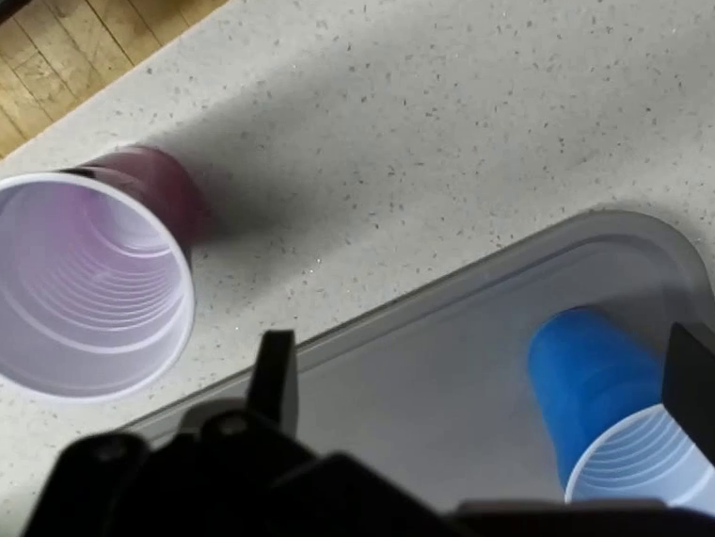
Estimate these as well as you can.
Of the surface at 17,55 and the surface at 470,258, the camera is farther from the surface at 17,55.
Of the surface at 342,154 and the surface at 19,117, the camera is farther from the surface at 19,117.
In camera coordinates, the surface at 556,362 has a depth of fourteen inches.
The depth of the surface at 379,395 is sixteen inches.
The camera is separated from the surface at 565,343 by fourteen inches.
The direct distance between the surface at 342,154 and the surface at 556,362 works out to six inches.
